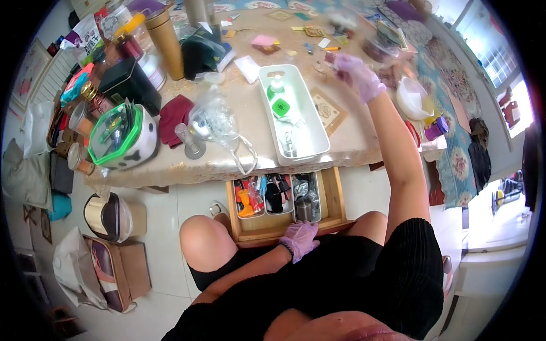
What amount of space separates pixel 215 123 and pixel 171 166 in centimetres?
14.7

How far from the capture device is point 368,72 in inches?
11.65

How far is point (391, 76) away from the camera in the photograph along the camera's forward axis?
17.83 inches

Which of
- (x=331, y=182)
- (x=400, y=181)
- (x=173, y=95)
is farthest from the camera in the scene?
(x=331, y=182)

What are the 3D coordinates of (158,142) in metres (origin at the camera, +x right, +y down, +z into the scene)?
(-0.270, -0.056, 0.362)

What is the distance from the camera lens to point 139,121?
0.904 feet

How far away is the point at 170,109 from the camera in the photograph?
38.9 centimetres

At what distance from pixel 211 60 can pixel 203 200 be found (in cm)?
65.4

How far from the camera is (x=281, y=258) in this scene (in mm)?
363

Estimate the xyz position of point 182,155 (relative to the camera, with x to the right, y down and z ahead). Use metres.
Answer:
(-0.205, -0.025, 0.372)

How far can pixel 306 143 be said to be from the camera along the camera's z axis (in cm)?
37.3

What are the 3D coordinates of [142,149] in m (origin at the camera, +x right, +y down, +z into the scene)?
(-0.272, -0.035, 0.299)

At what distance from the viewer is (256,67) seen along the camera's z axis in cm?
45.0

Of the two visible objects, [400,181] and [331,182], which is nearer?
[400,181]

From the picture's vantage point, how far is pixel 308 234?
42.5cm

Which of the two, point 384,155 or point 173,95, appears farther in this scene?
point 173,95

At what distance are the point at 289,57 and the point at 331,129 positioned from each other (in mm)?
275

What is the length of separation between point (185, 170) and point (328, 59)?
1.393 feet

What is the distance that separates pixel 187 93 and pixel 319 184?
577mm

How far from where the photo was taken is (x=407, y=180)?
260 millimetres

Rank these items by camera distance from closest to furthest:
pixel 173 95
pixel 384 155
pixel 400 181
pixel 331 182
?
pixel 400 181 → pixel 384 155 → pixel 173 95 → pixel 331 182

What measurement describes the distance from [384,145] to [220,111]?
353 mm
